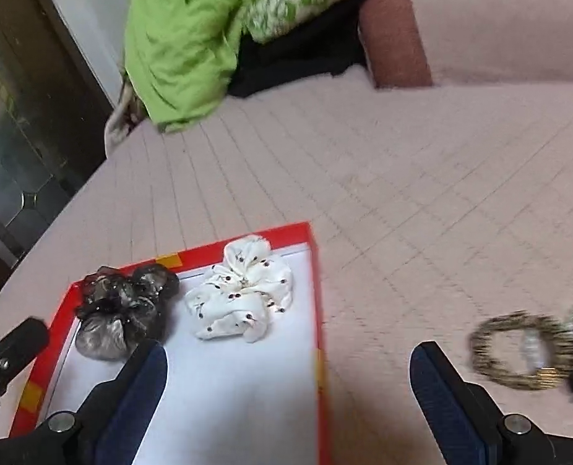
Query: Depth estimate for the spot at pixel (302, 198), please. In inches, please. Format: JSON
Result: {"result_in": 15.2}
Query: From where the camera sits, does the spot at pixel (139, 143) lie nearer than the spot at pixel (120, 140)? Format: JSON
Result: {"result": true}
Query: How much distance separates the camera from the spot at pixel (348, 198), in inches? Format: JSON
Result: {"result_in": 14.2}
